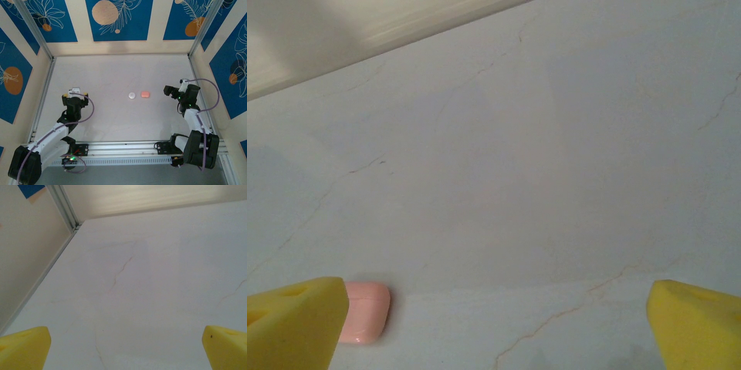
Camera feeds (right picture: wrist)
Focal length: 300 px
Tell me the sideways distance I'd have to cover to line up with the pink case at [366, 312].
Left 3.8 inches.
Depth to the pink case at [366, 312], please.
8.8 inches.
